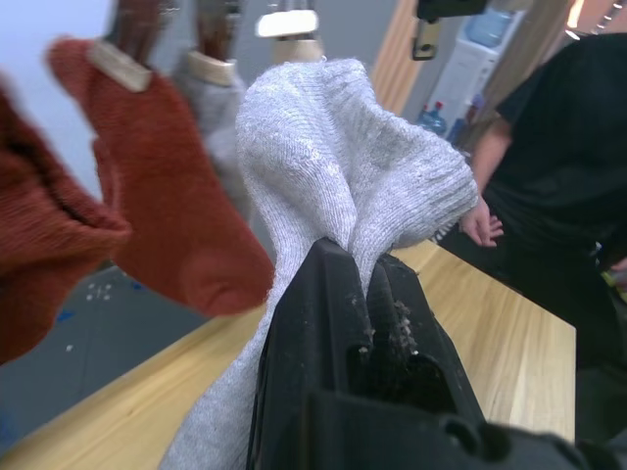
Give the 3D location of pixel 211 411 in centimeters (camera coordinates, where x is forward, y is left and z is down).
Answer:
(8.0, 2.1, 3.7)

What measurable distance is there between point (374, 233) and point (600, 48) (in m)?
1.05

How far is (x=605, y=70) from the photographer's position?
83.0 centimetres

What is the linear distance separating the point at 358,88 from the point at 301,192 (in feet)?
0.12

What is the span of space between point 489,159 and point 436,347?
105.4 cm

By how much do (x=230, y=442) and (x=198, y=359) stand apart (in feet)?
0.71

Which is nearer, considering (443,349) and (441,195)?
(443,349)

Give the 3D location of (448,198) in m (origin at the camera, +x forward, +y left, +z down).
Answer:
(0.094, -0.033, -0.009)

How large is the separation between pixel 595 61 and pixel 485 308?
74.1 centimetres

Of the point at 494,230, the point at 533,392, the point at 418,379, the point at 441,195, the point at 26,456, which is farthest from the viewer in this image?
the point at 494,230

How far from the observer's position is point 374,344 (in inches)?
2.68

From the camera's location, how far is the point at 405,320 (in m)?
0.07

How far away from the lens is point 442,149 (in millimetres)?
97

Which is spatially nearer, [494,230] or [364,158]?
[364,158]

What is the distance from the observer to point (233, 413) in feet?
0.25

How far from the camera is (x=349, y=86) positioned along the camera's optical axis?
0.374 ft

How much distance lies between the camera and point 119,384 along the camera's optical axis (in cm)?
26.2

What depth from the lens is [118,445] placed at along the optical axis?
22.9 cm

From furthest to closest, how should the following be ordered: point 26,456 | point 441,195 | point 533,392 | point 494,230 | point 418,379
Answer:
1. point 494,230
2. point 533,392
3. point 26,456
4. point 441,195
5. point 418,379

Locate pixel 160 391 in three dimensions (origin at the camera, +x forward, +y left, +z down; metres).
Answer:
(0.261, 0.104, 0.107)

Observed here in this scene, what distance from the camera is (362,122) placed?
10.8cm

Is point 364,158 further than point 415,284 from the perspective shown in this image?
Yes

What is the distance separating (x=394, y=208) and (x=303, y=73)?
0.06 metres
